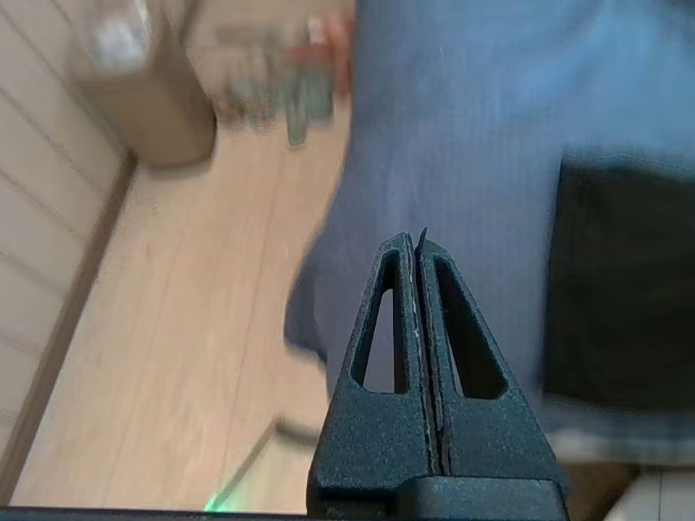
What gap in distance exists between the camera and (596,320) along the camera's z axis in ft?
0.967

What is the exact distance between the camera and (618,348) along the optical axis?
29.8 cm

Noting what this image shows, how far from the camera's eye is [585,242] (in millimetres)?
289

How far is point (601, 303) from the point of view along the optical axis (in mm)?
291

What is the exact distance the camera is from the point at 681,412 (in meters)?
0.297

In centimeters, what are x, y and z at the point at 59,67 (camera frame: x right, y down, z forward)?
(-57.6, -38.6, 96.5)

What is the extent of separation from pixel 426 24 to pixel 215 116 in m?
1.013

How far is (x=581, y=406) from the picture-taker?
326 mm

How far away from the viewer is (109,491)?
860 mm

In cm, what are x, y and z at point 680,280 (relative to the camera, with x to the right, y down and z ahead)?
(20.6, 1.2, 27.7)

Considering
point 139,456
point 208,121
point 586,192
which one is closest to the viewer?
point 586,192

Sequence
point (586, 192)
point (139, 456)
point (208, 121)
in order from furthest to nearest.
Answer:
point (208, 121), point (139, 456), point (586, 192)

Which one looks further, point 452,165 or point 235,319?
point 235,319

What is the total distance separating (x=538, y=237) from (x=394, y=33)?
20.7 cm

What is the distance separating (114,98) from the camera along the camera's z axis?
99.8 cm

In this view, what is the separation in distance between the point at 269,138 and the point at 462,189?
0.980m

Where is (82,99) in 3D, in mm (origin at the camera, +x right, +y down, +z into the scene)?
(-552, -337, 1008)

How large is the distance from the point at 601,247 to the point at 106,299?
3.414 feet

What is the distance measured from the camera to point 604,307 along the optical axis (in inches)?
11.46

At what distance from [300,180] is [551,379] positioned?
0.901 meters

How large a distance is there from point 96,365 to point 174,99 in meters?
0.584

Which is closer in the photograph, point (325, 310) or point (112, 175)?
point (325, 310)
